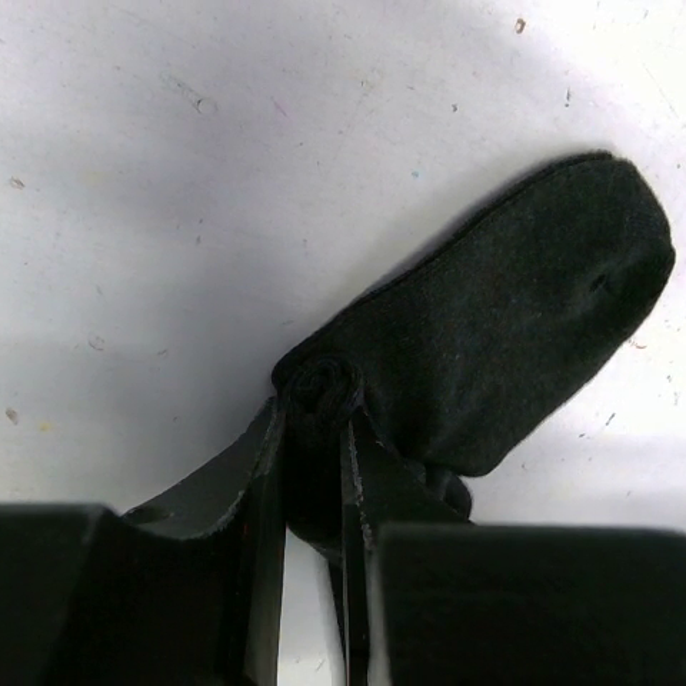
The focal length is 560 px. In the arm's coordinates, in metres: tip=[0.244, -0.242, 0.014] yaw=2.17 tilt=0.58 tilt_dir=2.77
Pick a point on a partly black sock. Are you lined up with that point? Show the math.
Partly black sock: pixel (462, 353)
Going straight down, the gripper lands at: (318, 413)
Gap right in the picture: about 0.045 m
Gap up in the picture: about 0.007 m
Picture right, in the arm's axes = (cos(yaw), sin(yaw)) = (cos(2.17), sin(2.17)) = (-0.564, 0.826)
Picture up, in the arm's axes = (-sin(yaw), cos(yaw)) = (-0.826, -0.564)
Move = gap right * picture right + gap up * picture up = 0.045 * (-0.564, 0.826) + 0.007 * (-0.826, -0.564) = (-0.031, 0.033) m
Goal = tip + move = (0.244, -0.242) + (-0.031, 0.033) = (0.213, -0.209) m
Distance to move = sqrt((-0.031)^2 + 0.033^2) = 0.045 m
Lined up (within 0.02 m)? 0.045 >= 0.02, so no
